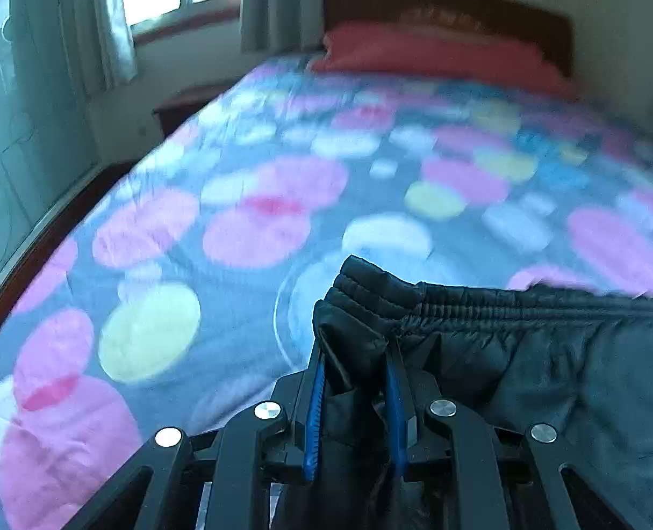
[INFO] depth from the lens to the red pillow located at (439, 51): 91 cm.
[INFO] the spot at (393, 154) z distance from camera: 44 cm.
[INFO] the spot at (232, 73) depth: 142 cm.
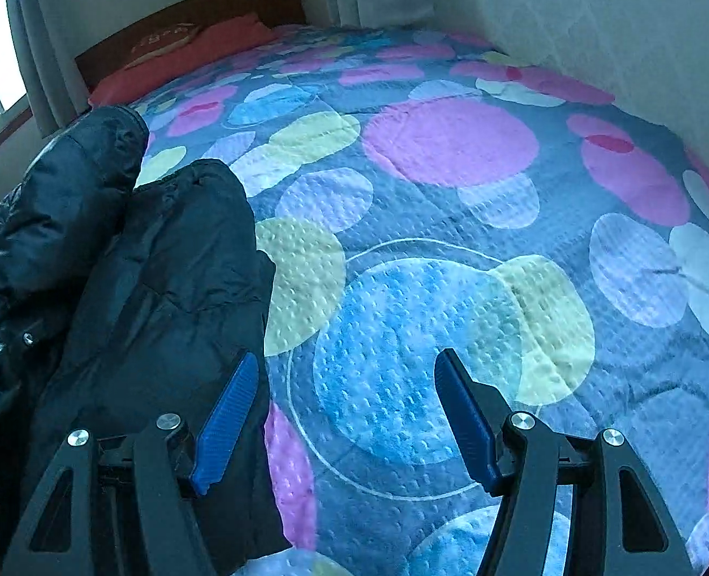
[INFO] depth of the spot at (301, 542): 11 cm.
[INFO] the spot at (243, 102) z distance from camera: 46 cm.
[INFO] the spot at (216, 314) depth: 17 cm.
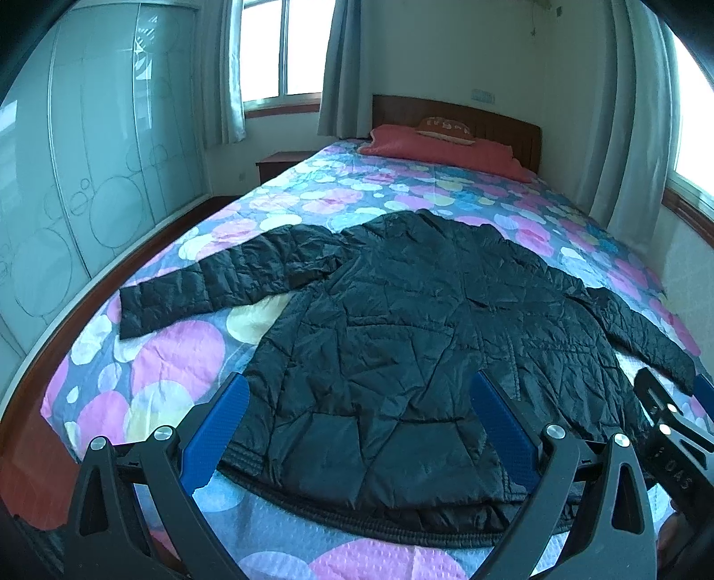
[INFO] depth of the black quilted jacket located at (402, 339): 31 cm.
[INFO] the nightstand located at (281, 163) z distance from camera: 166 cm.
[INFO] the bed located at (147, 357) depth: 29 cm.
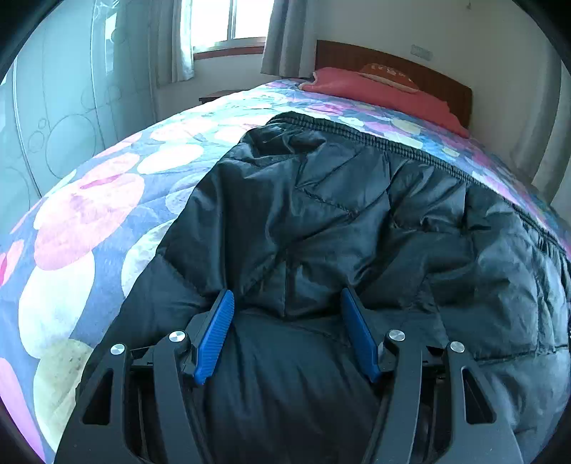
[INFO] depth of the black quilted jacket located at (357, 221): 12 cm.
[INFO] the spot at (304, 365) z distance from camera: 9 cm.
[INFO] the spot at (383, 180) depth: 14 cm.
